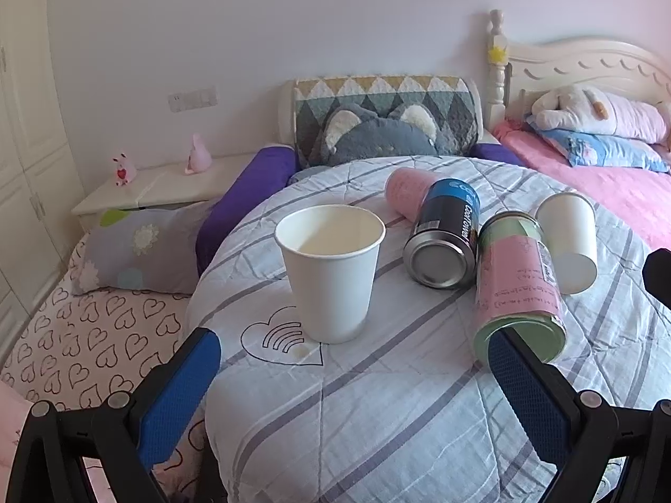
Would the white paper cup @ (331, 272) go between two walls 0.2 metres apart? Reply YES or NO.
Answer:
YES
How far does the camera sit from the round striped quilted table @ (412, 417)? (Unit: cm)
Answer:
approximately 18.5 centimetres
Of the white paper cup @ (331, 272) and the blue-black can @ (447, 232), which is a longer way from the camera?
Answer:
the blue-black can
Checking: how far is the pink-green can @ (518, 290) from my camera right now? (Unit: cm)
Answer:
approximately 19.6 centimetres
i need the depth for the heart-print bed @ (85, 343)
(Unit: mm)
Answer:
approximately 727 millimetres
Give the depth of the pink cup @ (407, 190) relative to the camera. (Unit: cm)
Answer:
approximately 36.8 centimetres
